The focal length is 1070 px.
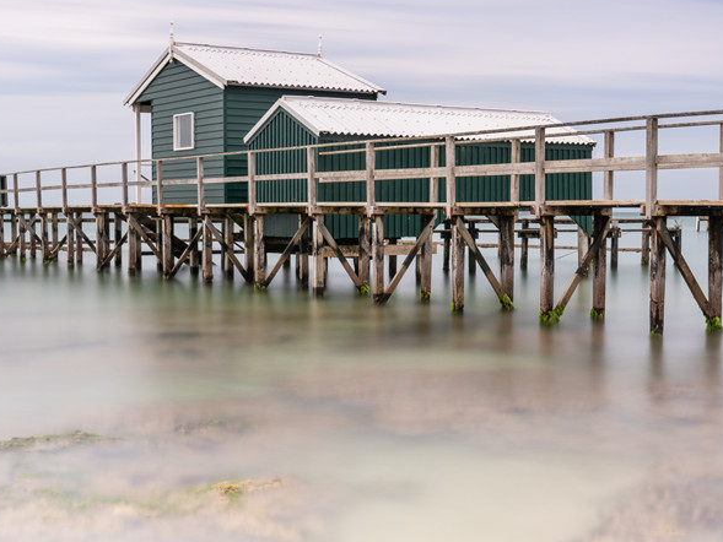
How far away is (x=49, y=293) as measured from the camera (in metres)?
22.3

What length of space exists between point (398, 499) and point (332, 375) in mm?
4811

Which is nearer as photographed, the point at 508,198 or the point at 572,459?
the point at 572,459

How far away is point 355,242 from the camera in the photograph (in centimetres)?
2420

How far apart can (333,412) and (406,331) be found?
5.68 metres

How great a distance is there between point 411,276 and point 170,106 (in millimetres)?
7672

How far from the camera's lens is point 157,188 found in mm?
26464

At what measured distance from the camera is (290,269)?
28.7 metres

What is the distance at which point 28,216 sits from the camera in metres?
36.2

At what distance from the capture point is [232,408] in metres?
9.86

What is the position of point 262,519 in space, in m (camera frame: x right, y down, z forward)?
(-0.60, 1.51, 6.47)

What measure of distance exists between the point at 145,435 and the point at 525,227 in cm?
2158

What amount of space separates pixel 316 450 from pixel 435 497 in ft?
5.00

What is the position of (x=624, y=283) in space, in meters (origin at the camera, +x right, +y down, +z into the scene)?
(6.37, 0.31, 25.73)

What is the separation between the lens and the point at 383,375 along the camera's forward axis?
37.9ft

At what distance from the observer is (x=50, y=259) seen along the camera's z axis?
32791mm

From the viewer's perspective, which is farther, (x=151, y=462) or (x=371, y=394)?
(x=371, y=394)

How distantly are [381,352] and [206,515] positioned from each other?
6836 millimetres

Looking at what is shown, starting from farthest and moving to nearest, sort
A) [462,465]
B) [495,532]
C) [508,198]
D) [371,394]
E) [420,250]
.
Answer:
[508,198] → [420,250] → [371,394] → [462,465] → [495,532]

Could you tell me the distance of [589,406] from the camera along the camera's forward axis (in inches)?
387

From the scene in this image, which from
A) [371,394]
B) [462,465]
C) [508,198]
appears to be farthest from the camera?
[508,198]

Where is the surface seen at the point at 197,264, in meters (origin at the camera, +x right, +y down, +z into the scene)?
(-4.31, -0.18, 28.19)

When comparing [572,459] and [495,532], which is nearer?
[495,532]
